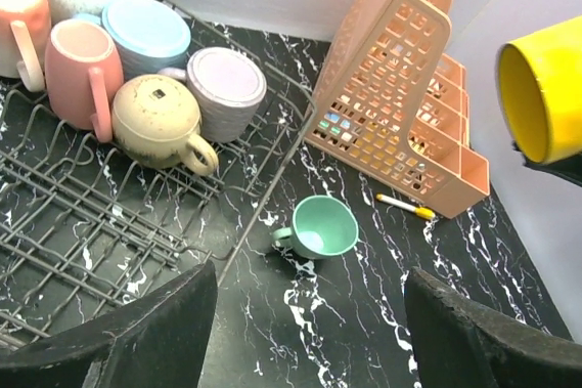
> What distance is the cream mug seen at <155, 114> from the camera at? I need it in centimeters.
Around 43.2 centimeters
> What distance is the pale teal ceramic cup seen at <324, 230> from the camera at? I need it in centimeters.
Around 56.5 centimeters
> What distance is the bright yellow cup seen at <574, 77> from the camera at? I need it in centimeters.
Around 23.8 centimeters
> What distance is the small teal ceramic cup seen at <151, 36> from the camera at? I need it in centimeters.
Around 48.0 centimeters
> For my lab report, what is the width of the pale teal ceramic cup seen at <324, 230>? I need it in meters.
Around 0.082 meters
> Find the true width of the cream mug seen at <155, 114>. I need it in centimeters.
Around 9.5 centimeters
